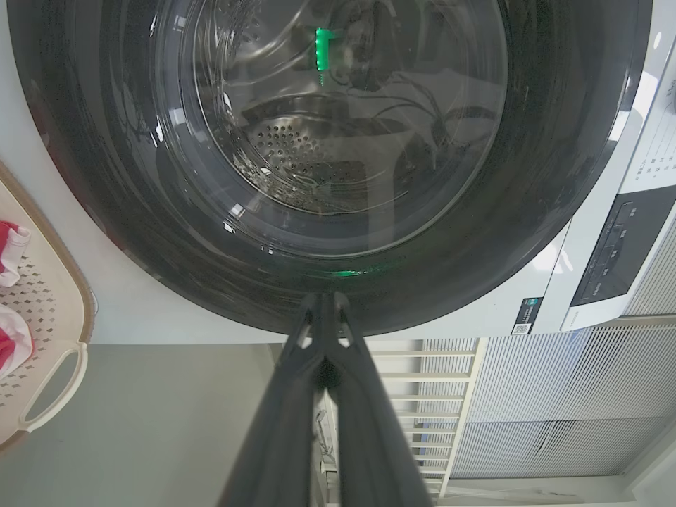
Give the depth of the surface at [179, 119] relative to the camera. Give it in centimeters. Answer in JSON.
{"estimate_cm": 33}
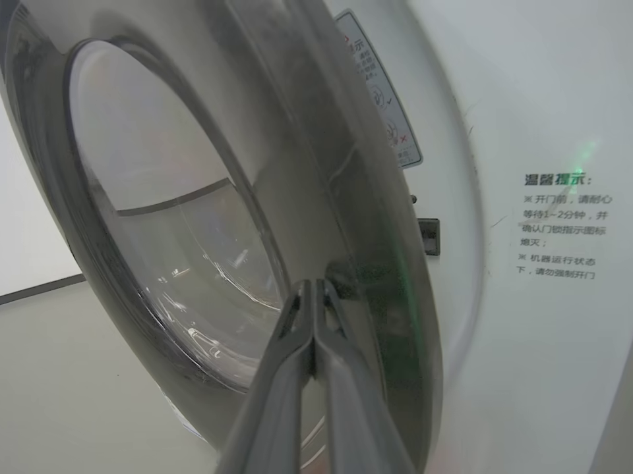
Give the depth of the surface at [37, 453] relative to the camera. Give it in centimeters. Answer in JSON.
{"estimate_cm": 66}
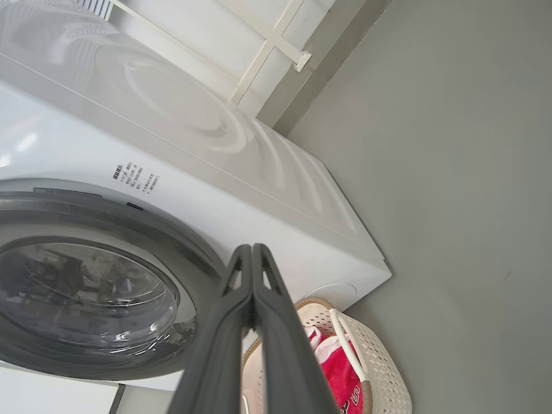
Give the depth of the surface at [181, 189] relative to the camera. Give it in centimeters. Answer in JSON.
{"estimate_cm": 35}
